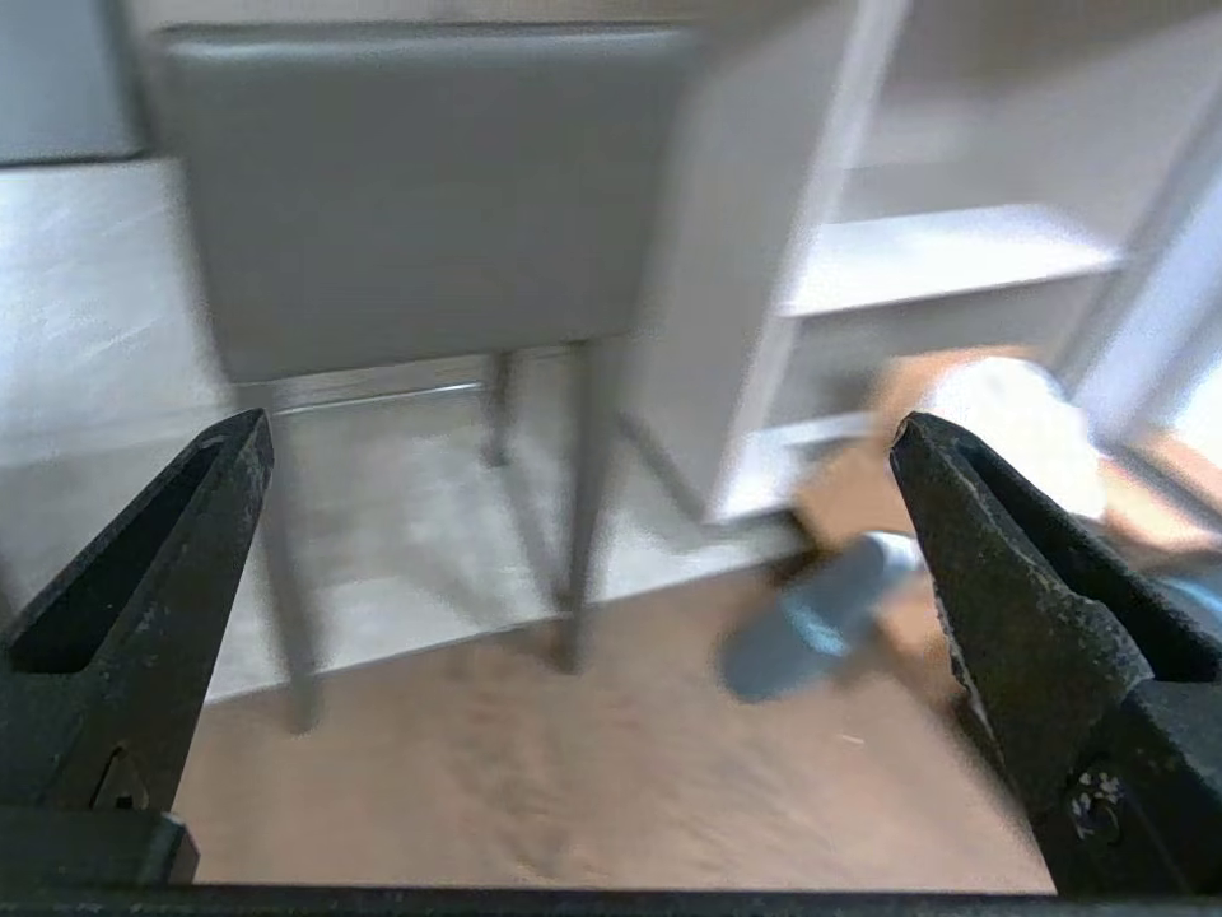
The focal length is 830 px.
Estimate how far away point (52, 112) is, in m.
1.99
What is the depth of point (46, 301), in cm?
161.4
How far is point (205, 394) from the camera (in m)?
1.45
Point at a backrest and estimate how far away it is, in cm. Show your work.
Position in the image: (423, 161)
Endpoints: (189, 204), (658, 198)
Size in the image = √((658 - 189)² + (204 - 198)²) = 469 px
Physical size ≈ 34.4 cm
Depth = focal length × physical size / size in the image = 830 × 34.4 / 469 = 60.9 cm
